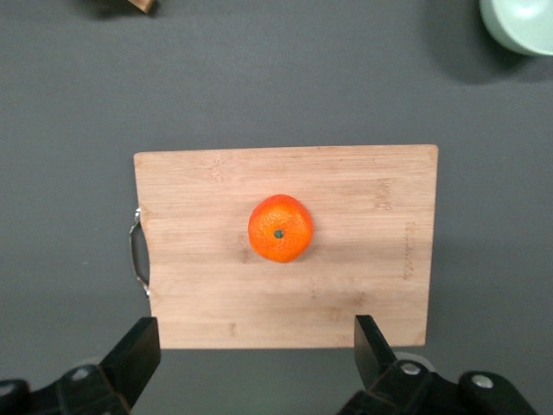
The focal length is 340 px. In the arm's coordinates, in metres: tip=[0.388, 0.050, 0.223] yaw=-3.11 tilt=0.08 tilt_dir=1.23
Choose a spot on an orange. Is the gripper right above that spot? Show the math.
Orange: pixel (280, 228)
Spot straight below the gripper: (273, 247)
Error right in the image ≈ 0.008 m
Error up in the image ≈ 0.018 m
Image right, in the arm's axes = (cos(yaw), sin(yaw)) = (cos(-3.11), sin(-3.11)) = (-1.000, -0.032)
Image up, in the arm's axes = (-sin(yaw), cos(yaw)) = (0.032, -1.000)
Move = error right × image right + error up × image up = 0.008 × (-1.000, -0.032) + 0.018 × (0.032, -1.000) = (-0.007, -0.018) m
Goal = tip + move = (0.388, 0.050) + (-0.007, -0.018) = (0.381, 0.032) m
Distance to move = √((-0.007)² + (-0.018)²) = 0.019 m
Lined up (within 0.02 m)? 0.019 < 0.02, so yes
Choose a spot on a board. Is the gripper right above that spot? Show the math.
Board: pixel (207, 277)
Spot straight below the gripper: (273, 247)
Error right in the image ≈ -0.081 m
Error up in the image ≈ -0.050 m
Image right, in the arm's axes = (cos(yaw), sin(yaw)) = (cos(-3.11), sin(-3.11)) = (-1.000, -0.032)
Image up, in the arm's axes = (-sin(yaw), cos(yaw)) = (0.032, -1.000)
Move = error right × image right + error up × image up = -0.081 × (-1.000, -0.032) + (-0.050) × (0.032, -1.000) = (0.079, 0.053) m
Goal = tip + move = (0.388, 0.050) + (0.079, 0.053) = (0.467, 0.103) m
Distance to move = √(0.079² + 0.053²) = 0.095 m
Lined up (within 0.02 m)? 0.095 ≥ 0.02, so no
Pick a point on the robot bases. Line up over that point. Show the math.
Robot bases: pixel (128, 367)
Spot straight below the gripper: (273, 247)
Error right in the image ≈ -0.042 m
Error up in the image ≈ 0.014 m (measured parallel to the ground, though from here the point appears below the landing spot)
Image right, in the arm's axes = (cos(yaw), sin(yaw)) = (cos(-3.11), sin(-3.11)) = (-1.000, -0.032)
Image up, in the arm's axes = (-sin(yaw), cos(yaw)) = (0.032, -1.000)
Move = error right × image right + error up × image up = -0.042 × (-1.000, -0.032) + 0.014 × (0.032, -1.000) = (0.042, -0.013) m
Goal = tip + move = (0.388, 0.050) + (0.042, -0.013) = (0.430, 0.037) m
Distance to move = √(0.042² + (-0.013)²) = 0.044 m
Lined up before the move (within 0.02 m)? 0.044 ≥ 0.02, so no
